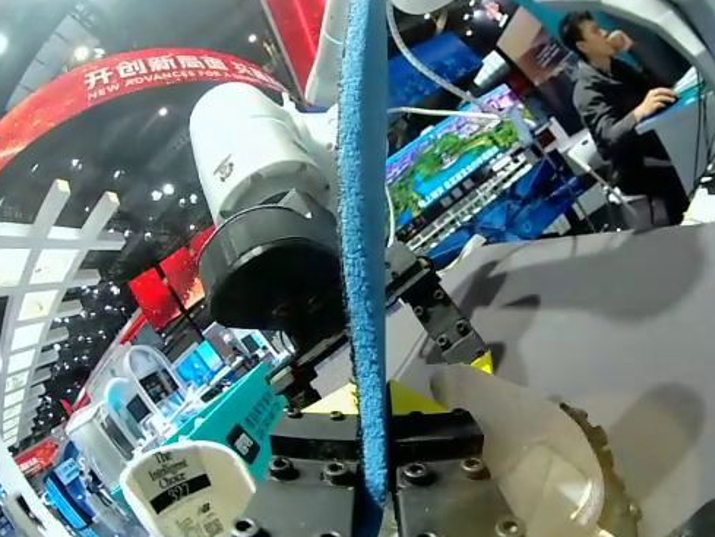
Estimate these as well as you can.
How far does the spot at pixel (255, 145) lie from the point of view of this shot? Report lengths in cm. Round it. Close to 21 centimeters.
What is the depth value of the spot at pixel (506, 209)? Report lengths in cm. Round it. Roughly 221 centimeters from the viewpoint.
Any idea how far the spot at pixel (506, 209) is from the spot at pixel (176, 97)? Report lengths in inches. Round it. I'd say 183 inches.
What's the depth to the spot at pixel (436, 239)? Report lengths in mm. Roughly 2318 millimeters from the viewpoint.
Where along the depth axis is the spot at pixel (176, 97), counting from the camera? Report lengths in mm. Its depth is about 3540 millimeters.
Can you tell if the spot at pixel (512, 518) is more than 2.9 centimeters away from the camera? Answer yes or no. yes
